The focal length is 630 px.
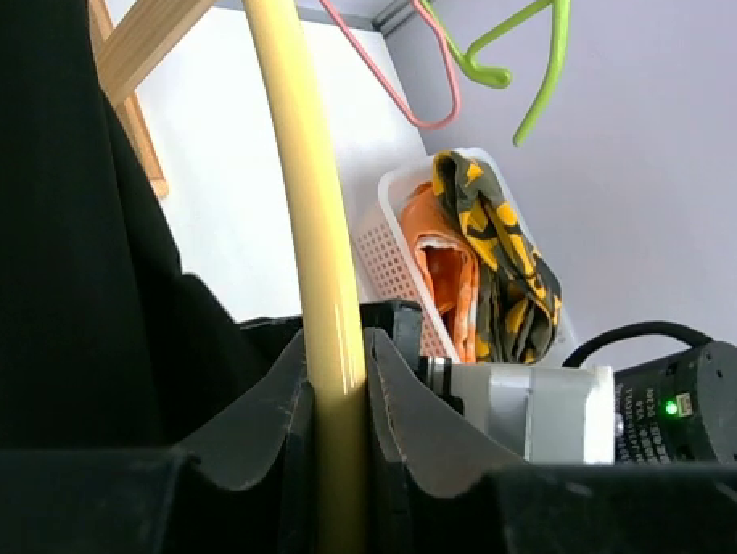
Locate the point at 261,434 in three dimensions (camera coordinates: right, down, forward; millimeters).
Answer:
(-15, 21, 86)

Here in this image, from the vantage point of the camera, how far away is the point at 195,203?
656 millimetres

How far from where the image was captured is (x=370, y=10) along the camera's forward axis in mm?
988

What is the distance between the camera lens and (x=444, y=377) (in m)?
0.191

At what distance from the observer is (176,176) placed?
0.651 meters

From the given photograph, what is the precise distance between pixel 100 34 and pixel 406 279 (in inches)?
16.11

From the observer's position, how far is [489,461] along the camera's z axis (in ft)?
0.258

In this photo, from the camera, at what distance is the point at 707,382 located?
0.666ft

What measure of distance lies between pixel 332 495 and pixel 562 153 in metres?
0.849

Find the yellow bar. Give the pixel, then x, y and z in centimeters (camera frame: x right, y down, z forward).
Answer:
(298, 163), at (-1.3, -2.1, 11.3)

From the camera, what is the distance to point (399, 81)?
39.40 inches

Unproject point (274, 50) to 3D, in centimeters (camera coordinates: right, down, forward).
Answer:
(-1.8, -4.2, 11.5)

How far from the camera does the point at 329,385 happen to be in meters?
0.108

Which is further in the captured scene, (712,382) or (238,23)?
(238,23)

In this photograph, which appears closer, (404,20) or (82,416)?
(82,416)

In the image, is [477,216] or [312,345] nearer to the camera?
[312,345]

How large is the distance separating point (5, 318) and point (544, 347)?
1.916ft
